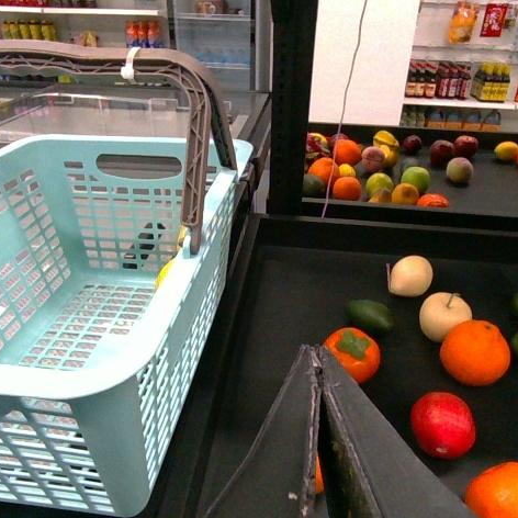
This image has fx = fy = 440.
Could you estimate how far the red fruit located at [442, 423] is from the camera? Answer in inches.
20.7 in.
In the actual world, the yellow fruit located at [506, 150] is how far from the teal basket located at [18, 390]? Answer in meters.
1.689 m.
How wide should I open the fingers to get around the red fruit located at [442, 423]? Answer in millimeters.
73 mm.
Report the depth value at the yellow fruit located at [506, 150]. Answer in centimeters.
152.2 cm.
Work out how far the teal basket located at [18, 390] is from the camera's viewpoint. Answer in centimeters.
19.2 cm.
